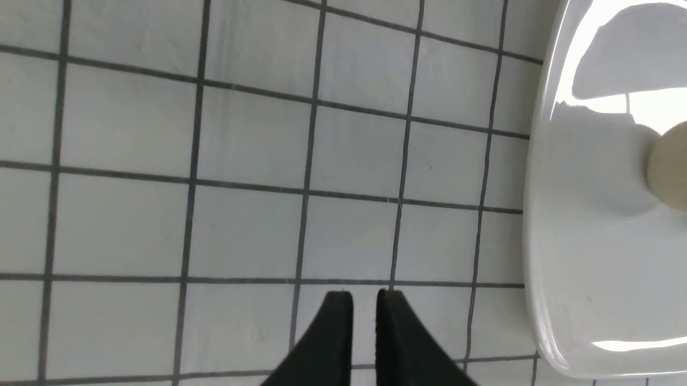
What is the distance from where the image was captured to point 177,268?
19.6 cm

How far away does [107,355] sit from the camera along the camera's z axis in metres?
0.189

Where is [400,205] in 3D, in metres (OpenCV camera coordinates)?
(0.026, 0.003, 0.233)

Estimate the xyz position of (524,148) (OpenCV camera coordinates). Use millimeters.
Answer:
(95, -27, 258)

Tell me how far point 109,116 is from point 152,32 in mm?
36

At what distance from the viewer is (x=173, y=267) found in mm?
196

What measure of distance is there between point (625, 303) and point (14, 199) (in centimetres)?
30.5

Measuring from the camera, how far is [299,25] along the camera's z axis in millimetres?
206

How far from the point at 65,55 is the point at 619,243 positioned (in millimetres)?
286

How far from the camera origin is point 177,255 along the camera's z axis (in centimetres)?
19.6

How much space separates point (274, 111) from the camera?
0.674 ft

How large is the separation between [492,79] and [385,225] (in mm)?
94

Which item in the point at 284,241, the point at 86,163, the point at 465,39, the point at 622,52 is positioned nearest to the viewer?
the point at 86,163

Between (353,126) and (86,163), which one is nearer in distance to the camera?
(86,163)

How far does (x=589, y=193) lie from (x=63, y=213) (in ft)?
0.831

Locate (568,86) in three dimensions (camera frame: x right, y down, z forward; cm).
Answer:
(11.7, -5.9, 25.6)

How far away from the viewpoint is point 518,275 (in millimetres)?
264

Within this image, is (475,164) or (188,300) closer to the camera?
(188,300)

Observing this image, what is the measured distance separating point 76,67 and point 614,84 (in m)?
0.262

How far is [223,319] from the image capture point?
205 millimetres

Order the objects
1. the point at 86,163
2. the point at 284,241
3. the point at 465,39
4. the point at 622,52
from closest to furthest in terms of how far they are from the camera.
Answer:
the point at 86,163 < the point at 284,241 < the point at 465,39 < the point at 622,52

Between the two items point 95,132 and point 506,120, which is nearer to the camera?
point 95,132

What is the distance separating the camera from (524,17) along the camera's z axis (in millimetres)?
251
